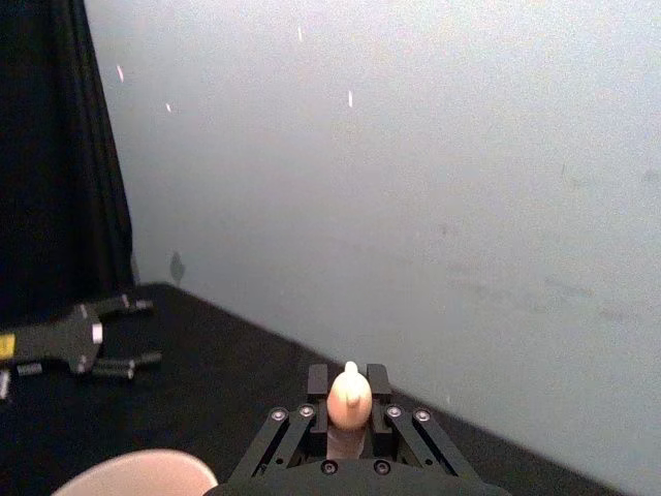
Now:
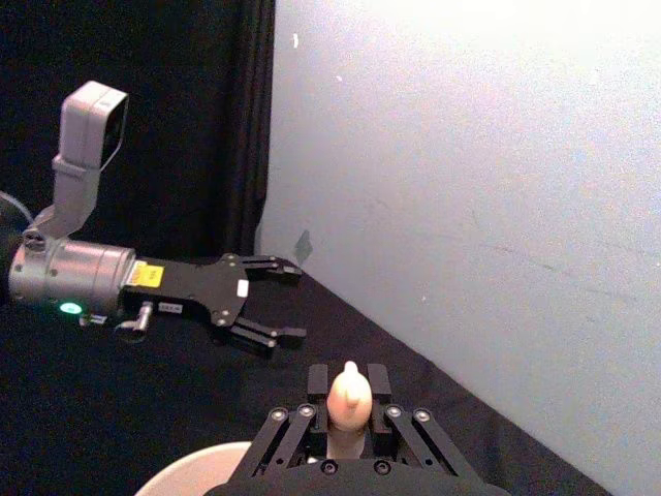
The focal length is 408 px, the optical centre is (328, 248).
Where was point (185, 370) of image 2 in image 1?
[70, 417]
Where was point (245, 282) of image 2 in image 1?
[99, 327]
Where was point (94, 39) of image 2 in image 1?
out of view
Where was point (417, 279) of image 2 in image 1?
[273, 278]
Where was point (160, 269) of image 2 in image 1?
[12, 337]
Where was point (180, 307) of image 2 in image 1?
[39, 365]
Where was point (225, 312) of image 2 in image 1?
[83, 359]
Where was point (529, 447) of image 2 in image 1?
hidden
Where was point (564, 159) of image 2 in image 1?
[345, 164]
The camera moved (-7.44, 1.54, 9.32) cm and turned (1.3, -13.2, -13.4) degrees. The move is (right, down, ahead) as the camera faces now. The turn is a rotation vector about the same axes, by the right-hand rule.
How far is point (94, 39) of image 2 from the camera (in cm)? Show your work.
Match in image 1: out of view, so can't triangulate
Depth by eye ≈ 79.3 cm
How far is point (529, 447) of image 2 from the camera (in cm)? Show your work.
Match in image 1: hidden, so can't triangulate
Depth by eye ≈ 40.0 cm
